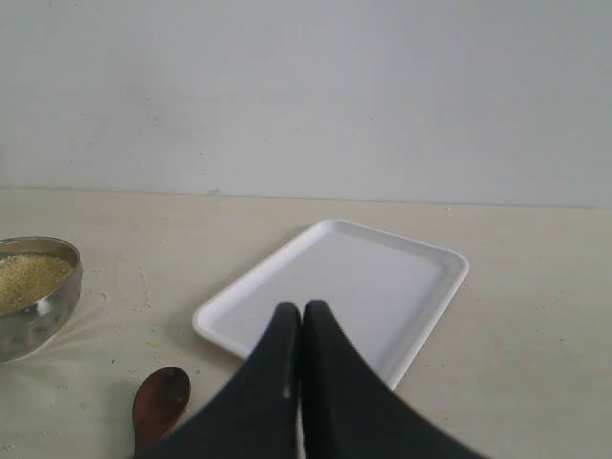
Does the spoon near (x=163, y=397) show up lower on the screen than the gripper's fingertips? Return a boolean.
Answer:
True
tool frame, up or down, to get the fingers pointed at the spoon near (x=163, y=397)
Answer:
Down
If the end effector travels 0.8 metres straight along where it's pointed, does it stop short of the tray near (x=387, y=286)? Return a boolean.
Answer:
False
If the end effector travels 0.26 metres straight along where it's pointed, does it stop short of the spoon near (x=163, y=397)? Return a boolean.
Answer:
False
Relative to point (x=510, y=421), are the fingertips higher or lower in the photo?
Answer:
Higher
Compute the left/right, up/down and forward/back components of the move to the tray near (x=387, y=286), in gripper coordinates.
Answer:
Right 93 millimetres; down 180 millimetres; forward 338 millimetres
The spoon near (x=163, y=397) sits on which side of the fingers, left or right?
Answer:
Left
